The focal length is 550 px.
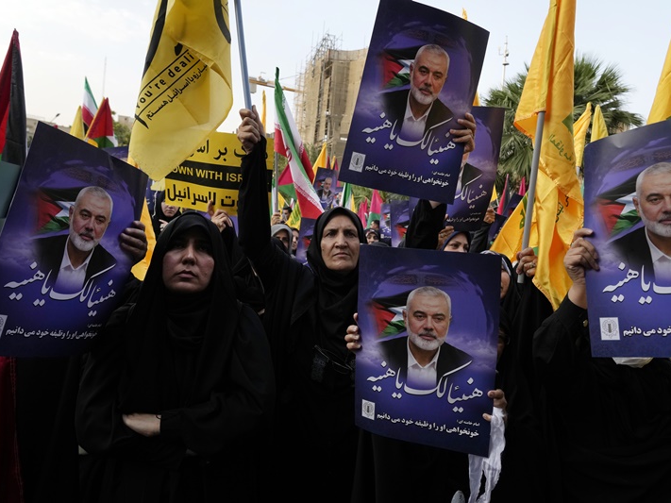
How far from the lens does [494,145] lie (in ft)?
11.9

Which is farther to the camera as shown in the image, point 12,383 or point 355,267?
point 355,267

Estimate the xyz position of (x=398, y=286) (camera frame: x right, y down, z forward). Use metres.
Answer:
(0.23, 0.13, 2.03)

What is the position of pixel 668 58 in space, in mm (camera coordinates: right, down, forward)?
(1689, -980, 2781)

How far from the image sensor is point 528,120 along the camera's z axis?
10.2 ft

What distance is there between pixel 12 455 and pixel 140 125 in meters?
1.50

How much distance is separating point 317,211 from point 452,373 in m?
3.47

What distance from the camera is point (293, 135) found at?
5138mm

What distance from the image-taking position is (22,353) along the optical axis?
1751 mm

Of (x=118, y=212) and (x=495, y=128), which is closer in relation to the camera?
(x=118, y=212)

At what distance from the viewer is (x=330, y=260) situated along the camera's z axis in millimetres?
2833

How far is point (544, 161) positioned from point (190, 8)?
1958 mm

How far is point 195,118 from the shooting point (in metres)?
2.71

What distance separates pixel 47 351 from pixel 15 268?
1.01 feet

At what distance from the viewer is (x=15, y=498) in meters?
2.16

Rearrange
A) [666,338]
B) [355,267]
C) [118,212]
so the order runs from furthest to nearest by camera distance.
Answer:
[355,267], [118,212], [666,338]

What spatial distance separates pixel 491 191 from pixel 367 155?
5.40 ft

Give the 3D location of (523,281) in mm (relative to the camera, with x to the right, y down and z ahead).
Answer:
(1000, 161, 2930)

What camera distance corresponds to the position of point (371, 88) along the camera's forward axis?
2.36m

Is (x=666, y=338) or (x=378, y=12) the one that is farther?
(x=378, y=12)

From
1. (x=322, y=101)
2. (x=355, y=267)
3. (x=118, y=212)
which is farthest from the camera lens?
(x=322, y=101)

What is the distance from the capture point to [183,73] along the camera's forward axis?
2.70m

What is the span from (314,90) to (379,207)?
181 feet
